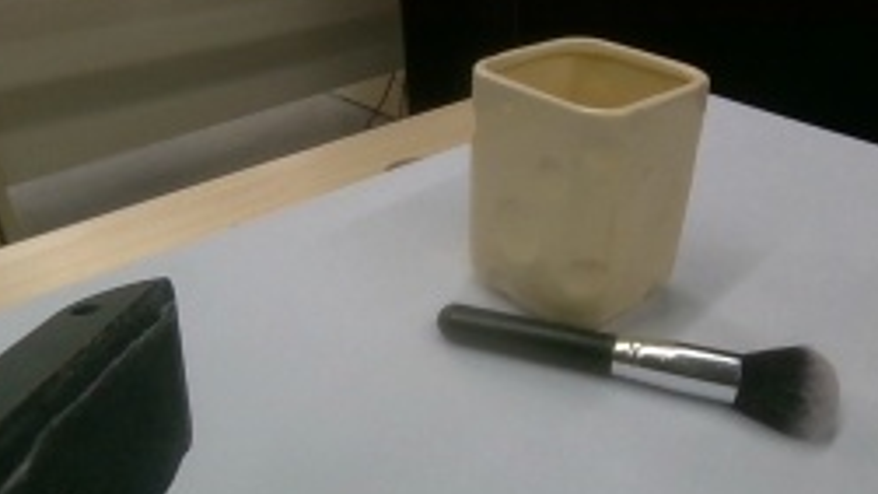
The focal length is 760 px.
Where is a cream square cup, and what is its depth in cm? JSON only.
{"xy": [627, 131], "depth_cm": 28.8}
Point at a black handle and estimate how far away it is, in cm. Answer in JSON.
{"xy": [575, 348], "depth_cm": 31.8}
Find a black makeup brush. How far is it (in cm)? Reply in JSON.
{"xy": [778, 383], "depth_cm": 29.0}
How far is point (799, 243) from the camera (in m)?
0.421
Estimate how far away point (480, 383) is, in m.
0.316
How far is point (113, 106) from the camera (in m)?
1.444
